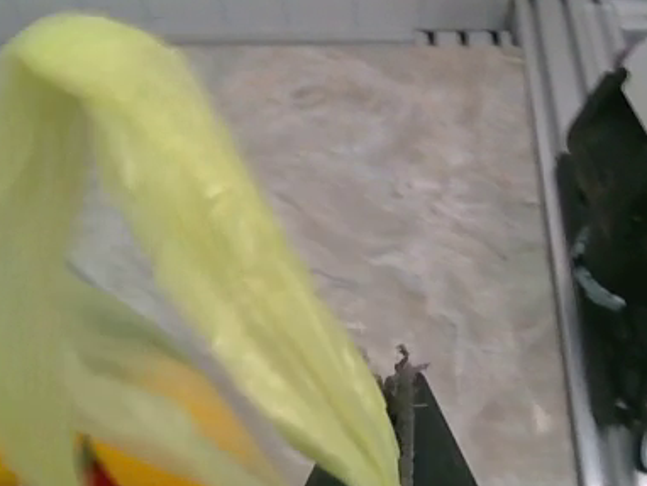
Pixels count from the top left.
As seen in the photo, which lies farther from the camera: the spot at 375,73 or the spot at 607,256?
the spot at 375,73
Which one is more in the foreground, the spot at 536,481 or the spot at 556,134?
the spot at 536,481
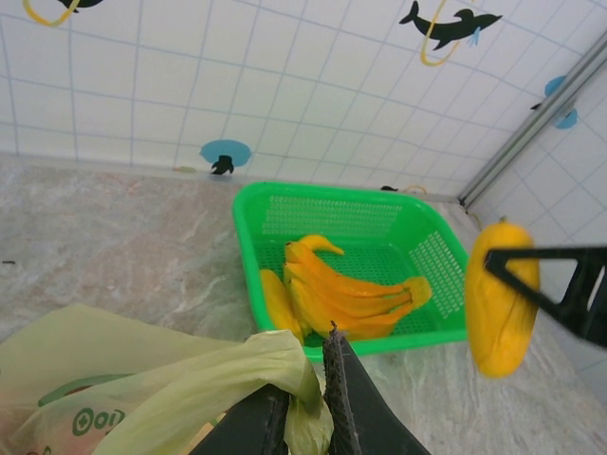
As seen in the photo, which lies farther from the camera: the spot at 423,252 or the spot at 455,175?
the spot at 455,175
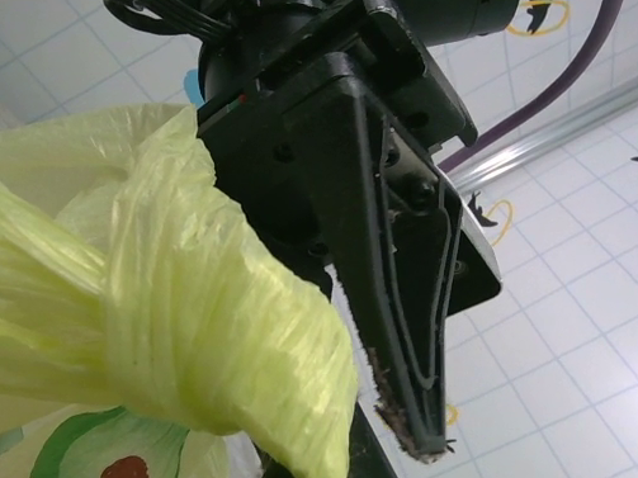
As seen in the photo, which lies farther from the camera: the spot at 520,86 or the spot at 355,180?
the spot at 520,86
